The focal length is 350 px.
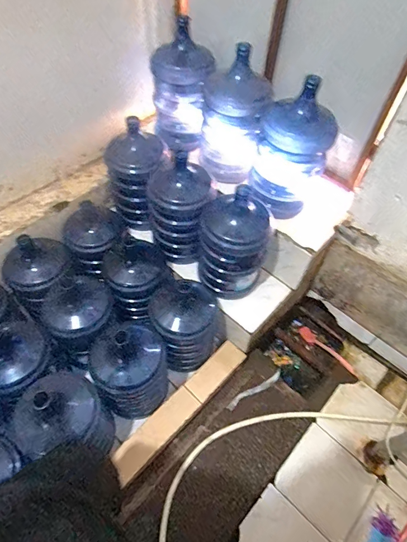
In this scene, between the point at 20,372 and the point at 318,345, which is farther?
the point at 318,345

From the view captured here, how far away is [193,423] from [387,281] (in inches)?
36.78

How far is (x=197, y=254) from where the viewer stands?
151.0 centimetres

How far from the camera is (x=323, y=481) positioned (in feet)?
4.268

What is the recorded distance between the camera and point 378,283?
1392mm

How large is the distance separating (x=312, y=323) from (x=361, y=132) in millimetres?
954

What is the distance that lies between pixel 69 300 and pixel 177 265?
46.2 centimetres

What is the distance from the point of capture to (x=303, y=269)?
54.58 inches

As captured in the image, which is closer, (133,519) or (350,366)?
(133,519)

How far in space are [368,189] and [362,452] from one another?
983 millimetres

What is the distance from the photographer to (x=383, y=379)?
157.5 cm

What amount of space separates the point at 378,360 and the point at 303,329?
0.373m

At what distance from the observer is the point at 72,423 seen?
104.0cm

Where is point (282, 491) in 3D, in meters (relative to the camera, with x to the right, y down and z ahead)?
(0.284, 0.796, 1.281)

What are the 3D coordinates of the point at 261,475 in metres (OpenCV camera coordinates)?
(0.213, 0.755, 1.308)

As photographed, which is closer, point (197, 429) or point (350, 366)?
point (197, 429)

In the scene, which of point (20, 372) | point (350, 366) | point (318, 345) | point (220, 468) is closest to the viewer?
point (20, 372)

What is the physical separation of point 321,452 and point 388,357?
0.533 meters

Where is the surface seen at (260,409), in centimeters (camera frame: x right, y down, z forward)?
(23.1, 56.5, 144.3)

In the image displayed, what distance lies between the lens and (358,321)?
61.71 inches

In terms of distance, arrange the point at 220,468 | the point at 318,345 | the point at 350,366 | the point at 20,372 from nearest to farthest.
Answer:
the point at 20,372
the point at 220,468
the point at 350,366
the point at 318,345

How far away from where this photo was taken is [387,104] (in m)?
1.122

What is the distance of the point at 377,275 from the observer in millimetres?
1375
